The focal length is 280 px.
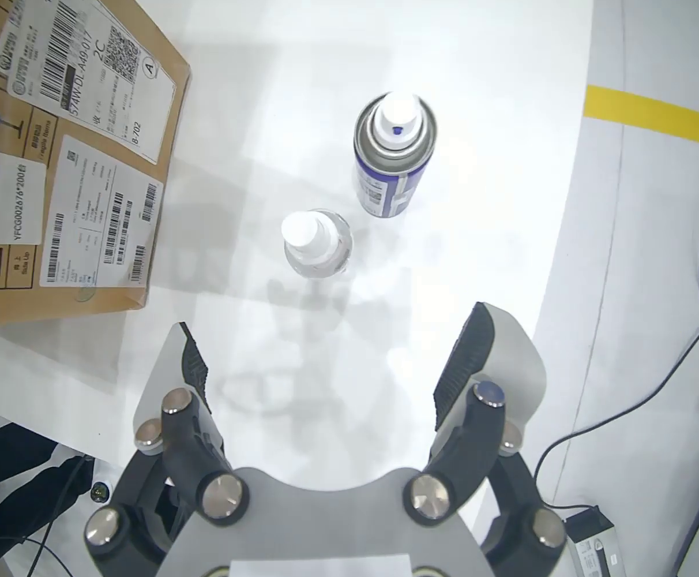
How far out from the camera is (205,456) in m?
0.066

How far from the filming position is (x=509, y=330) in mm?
90

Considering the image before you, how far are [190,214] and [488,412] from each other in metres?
0.281

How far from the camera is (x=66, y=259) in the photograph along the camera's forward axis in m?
0.181

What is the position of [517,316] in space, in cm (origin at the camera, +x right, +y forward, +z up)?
(14.2, 24.0, -2.5)

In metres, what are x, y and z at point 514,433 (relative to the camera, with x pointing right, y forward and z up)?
(0.046, 0.077, -0.041)

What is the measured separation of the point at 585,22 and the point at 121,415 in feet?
1.917

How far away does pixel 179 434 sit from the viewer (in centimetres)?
7.0

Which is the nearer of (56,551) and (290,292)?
(290,292)

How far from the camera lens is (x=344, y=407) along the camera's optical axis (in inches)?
10.07

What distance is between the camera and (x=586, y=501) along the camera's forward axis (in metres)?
0.792

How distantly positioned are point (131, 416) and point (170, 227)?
0.201 m

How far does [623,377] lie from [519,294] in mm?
893

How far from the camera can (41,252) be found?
6.43 inches

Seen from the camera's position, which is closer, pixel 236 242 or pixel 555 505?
pixel 236 242

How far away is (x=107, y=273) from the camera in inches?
8.50
